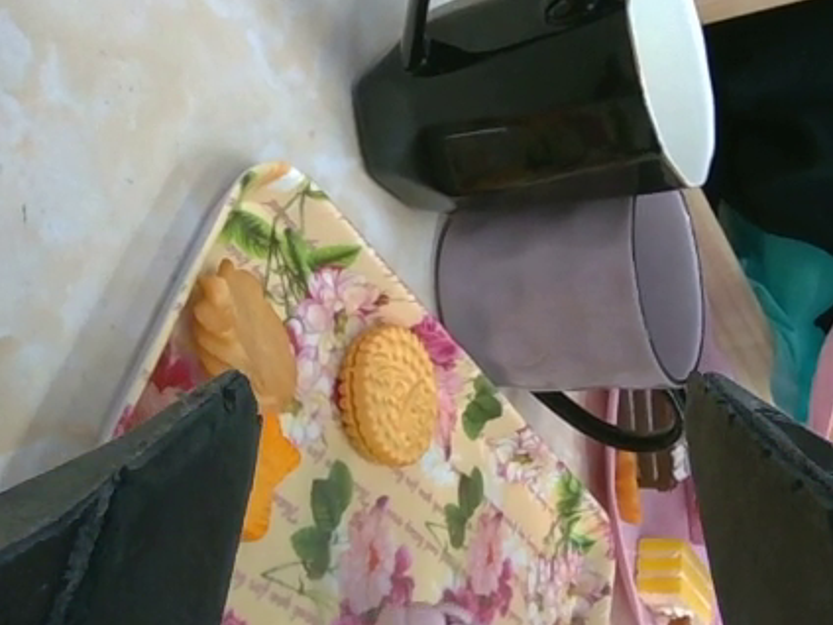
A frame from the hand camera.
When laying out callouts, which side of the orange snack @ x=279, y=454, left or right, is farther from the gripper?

left

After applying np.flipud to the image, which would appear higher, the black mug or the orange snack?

the orange snack

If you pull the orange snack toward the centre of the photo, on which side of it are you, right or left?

right

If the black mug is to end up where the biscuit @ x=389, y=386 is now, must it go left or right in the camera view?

left

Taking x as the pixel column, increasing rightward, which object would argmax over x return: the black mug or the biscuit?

the black mug

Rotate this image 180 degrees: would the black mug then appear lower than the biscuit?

yes

